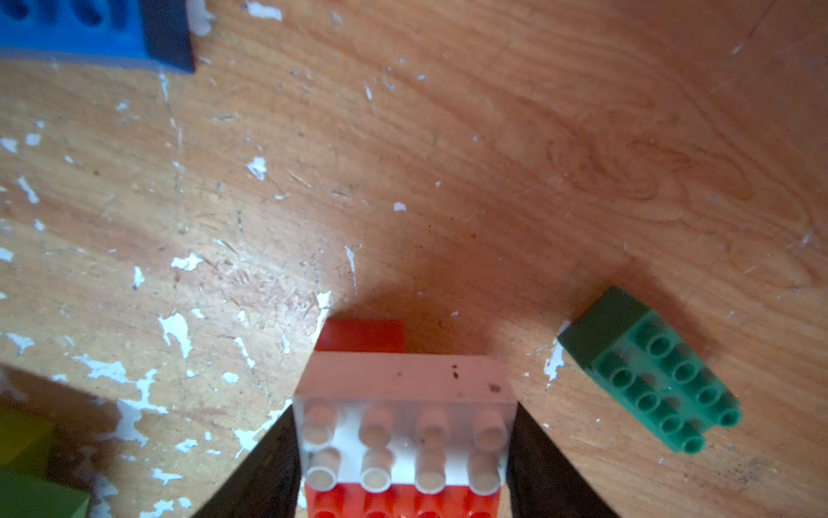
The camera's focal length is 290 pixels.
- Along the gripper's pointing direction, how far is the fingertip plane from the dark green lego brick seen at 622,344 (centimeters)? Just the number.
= 1.9
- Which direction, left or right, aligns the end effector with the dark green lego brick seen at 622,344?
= right
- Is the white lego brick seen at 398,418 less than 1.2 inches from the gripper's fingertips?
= yes
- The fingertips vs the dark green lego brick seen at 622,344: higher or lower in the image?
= lower
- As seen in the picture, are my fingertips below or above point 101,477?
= above
